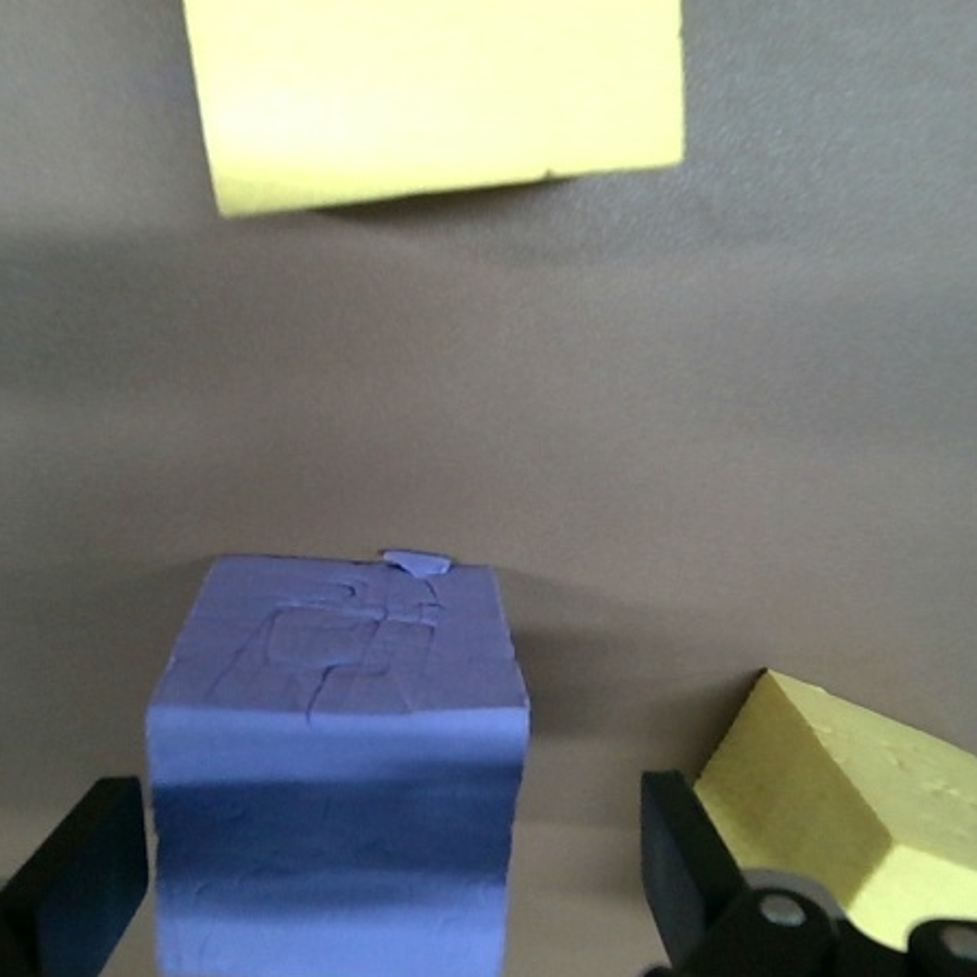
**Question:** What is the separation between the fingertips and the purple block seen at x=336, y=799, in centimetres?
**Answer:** The fingertips are 2.8 cm from the purple block seen at x=336, y=799.

